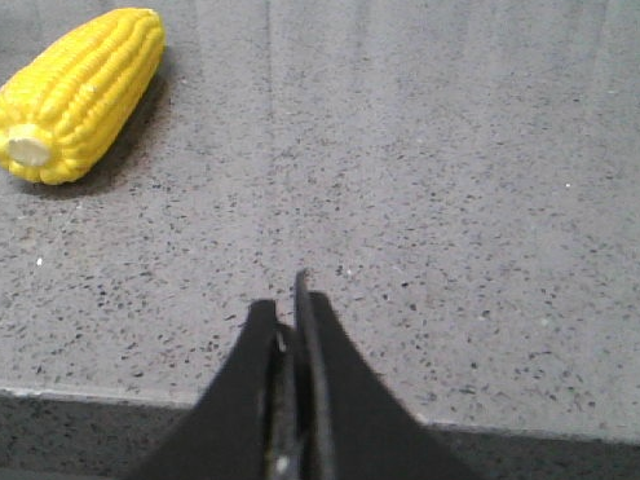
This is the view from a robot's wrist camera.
Depth-wise, along the approach, the corn lies in front of the fingers by 6.1 inches.
From the hand's current position, the corn is to the left.
